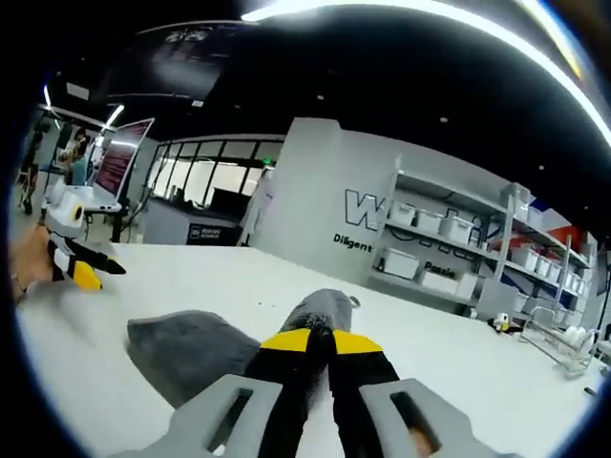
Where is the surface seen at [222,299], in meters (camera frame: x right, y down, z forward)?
(-0.213, 0.140, 0.413)

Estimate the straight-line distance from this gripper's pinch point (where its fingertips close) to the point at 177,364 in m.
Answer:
0.205

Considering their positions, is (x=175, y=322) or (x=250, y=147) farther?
(x=250, y=147)

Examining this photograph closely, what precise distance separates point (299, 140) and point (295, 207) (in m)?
1.054

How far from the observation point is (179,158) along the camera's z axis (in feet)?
14.773

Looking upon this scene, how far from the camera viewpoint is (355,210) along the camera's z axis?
8.729ft

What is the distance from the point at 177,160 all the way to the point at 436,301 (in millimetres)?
6812

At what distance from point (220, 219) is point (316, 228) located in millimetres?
1291

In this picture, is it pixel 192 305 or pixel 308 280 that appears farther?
pixel 308 280

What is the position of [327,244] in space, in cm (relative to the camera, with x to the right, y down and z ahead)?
(16.0, 9.3, 273.0)

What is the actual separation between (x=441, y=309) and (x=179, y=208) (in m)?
3.559

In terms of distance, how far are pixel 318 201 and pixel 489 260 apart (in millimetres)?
2597

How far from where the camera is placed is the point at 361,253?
2.610 metres

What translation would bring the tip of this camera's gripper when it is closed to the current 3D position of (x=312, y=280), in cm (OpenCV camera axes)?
(-2.6, 12.3, 71.5)

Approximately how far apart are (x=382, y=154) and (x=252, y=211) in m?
1.962

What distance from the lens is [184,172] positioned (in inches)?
172.25

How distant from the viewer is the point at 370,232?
8.495 feet

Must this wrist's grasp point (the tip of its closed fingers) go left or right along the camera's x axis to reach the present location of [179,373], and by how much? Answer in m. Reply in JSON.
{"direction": "left", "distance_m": 0.166}

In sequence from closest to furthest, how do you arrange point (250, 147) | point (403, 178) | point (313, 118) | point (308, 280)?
point (308, 280)
point (403, 178)
point (313, 118)
point (250, 147)

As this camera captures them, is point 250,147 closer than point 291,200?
No

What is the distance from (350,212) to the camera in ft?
8.780

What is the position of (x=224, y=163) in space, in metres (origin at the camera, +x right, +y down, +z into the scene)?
(-2.038, -1.661, 3.972)

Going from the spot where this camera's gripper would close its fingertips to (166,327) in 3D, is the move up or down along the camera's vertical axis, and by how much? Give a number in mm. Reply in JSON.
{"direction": "down", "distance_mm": 73}

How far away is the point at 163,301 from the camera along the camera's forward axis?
290mm

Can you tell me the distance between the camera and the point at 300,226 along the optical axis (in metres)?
2.794

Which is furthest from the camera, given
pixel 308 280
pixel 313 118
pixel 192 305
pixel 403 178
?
pixel 313 118

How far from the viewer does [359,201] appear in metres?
2.653
